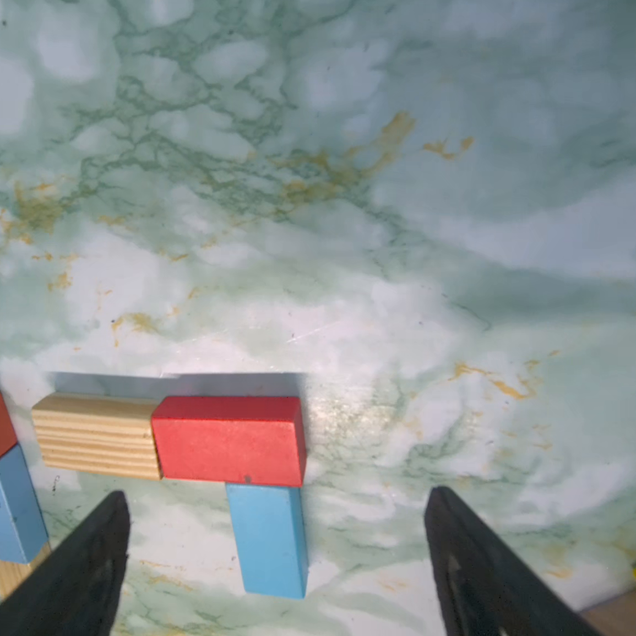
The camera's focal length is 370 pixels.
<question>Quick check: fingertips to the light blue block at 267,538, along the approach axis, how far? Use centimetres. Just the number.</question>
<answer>3.4</answer>
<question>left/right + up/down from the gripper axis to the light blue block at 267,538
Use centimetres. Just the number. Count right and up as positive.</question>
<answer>[-0.1, -6.5]</answer>
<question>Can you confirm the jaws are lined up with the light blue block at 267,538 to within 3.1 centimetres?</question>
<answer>Nope.</answer>
